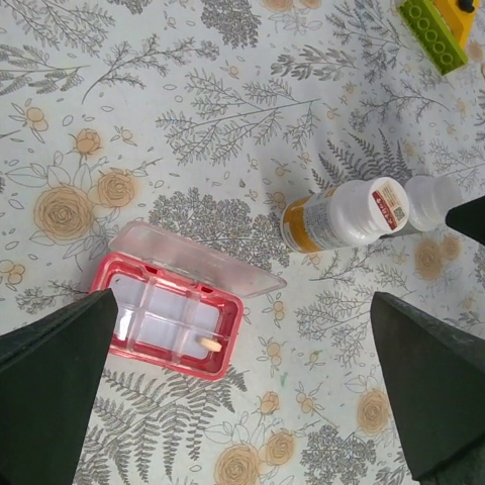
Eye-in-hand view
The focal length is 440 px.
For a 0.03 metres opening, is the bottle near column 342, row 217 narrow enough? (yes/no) no
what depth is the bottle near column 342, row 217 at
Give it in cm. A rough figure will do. 31 centimetres
